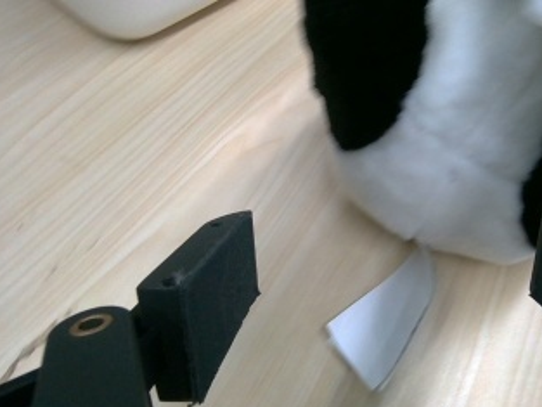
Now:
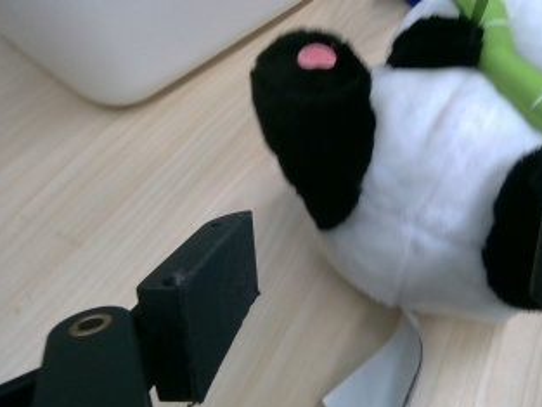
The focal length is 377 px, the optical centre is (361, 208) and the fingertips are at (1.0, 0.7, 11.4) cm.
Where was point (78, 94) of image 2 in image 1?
[88, 26]
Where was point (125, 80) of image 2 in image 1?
[135, 15]
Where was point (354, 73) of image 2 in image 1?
out of view
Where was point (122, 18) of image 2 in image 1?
out of view
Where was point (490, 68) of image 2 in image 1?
out of view
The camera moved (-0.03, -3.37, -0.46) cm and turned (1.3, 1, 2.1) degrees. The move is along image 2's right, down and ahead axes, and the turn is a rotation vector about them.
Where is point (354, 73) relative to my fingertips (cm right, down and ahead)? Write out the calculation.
Match in image 1: out of view, so can't triangulate
Depth by eye ~ 13.8 cm
Right of the camera = (x - centre x) * depth / focal length = (354 - 361) * 13.8 / 377 = -0.3 cm
Down from the camera = (y - centre y) * depth / focal length = (73 - 208) * 13.8 / 377 = -4.9 cm
Offset = (right, down, depth) - fingertips = (-0.3, -4.9, 13.8) - (1.0, 0.7, 11.4) = (-1.3, -5.6, 2.4) cm
Between the fingers? no
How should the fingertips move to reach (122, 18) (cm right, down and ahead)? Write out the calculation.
Match in image 1: out of view, so can't triangulate
Depth by eye ~ 21.8 cm
Right of the camera ~ -14.0 cm
Down from the camera ~ -11.1 cm
Offset = (right, down, depth) - fingertips = (-14.0, -11.1, 21.8) - (1.0, 0.7, 11.4) = (-15.0, -11.8, 10.4) cm
Between the fingers? no
